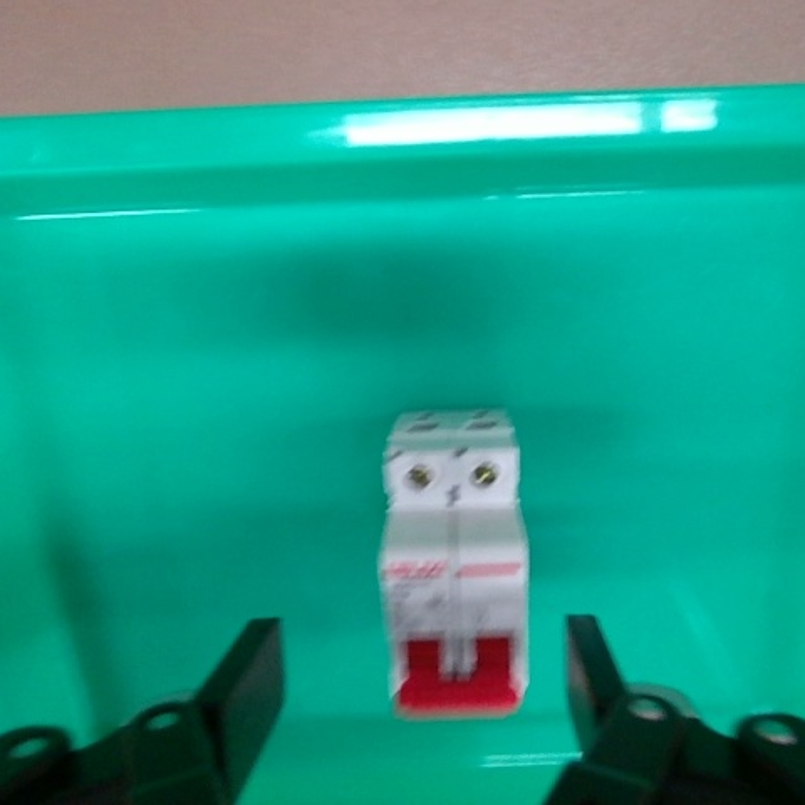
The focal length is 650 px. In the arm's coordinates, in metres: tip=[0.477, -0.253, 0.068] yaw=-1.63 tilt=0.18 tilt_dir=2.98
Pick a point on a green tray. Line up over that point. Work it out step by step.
Green tray: pixel (462, 119)
Going straight down, the gripper lands at: (422, 639)
Offset right in the picture ≈ 0.012 m
Offset up in the picture ≈ 0.126 m
Picture right, in the arm's axes = (cos(yaw), sin(yaw)) = (cos(-1.63), sin(-1.63)) = (-0.059, -0.998)
Picture up, in the arm's axes = (-sin(yaw), cos(yaw)) = (0.998, -0.059)
Move = offset right · picture right + offset up · picture up = 0.012 · (-0.059, -0.998) + 0.126 · (0.998, -0.059) = (0.125, -0.019) m
Target = tip + move = (0.477, -0.253) + (0.125, -0.019) = (0.602, -0.272) m
Distance to move = √(0.125² + (-0.019)²) = 0.126 m
Already lined up (within 0.02 m)? 0.126 ≥ 0.02, so no
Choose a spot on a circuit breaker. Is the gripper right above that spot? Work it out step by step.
Circuit breaker: pixel (457, 564)
Going straight down, the gripper lands at: (422, 639)
Offset right in the picture ≈ 0.010 m
Offset up in the picture ≈ 0.021 m
Picture right, in the arm's axes = (cos(yaw), sin(yaw)) = (cos(-1.63), sin(-1.63)) = (-0.059, -0.998)
Picture up, in the arm's axes = (-sin(yaw), cos(yaw)) = (0.998, -0.059)
Move = offset right · picture right + offset up · picture up = 0.010 · (-0.059, -0.998) + 0.021 · (0.998, -0.059) = (0.020, -0.011) m
Target = tip + move = (0.477, -0.253) + (0.020, -0.011) = (0.497, -0.264) m
Distance to move = √(0.020² + (-0.011)²) = 0.023 m
Lined up (within 0.02 m)? 0.023 ≥ 0.02, so no
